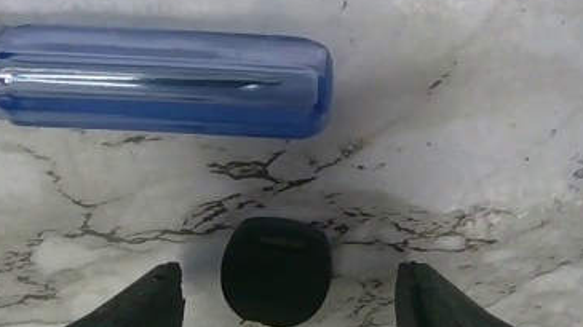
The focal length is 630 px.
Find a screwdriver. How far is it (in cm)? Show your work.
Pixel: (136, 80)
Endpoints: (64, 126), (67, 25)
Apparent size = √((67 - 64)² + (126 - 25)²) = 101 px
True size ≈ 2.0 cm
Depth = focal length · true size / apparent size = 630 · 2.0 / 101 = 12.5 cm
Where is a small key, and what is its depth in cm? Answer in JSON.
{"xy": [277, 260], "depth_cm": 15.0}
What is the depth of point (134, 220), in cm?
15.3
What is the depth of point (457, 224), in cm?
15.3
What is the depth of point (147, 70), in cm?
12.3
